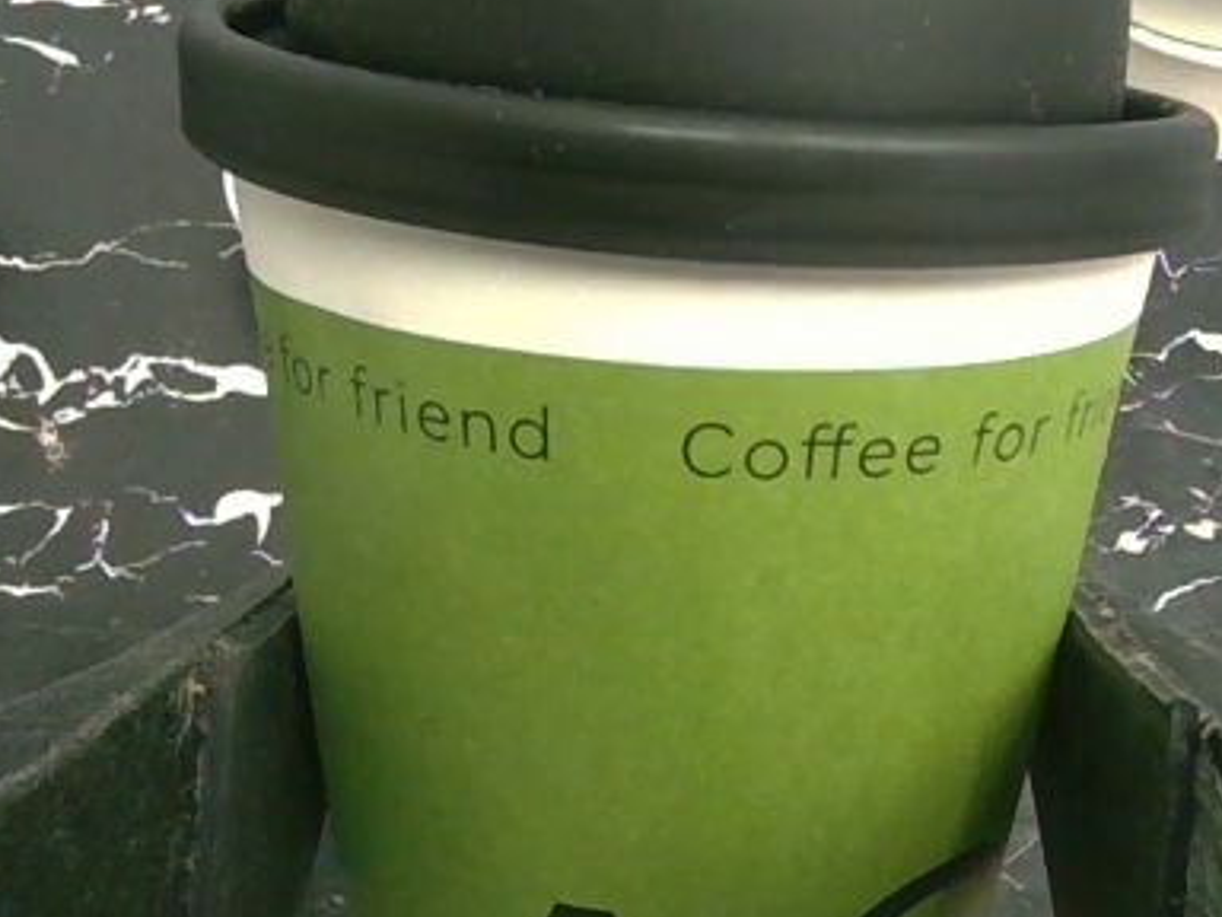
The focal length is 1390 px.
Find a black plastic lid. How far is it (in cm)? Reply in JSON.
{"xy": [644, 183], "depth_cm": 8.4}
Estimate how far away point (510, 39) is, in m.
0.089
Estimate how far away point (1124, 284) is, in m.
0.104
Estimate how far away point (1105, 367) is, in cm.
10.7
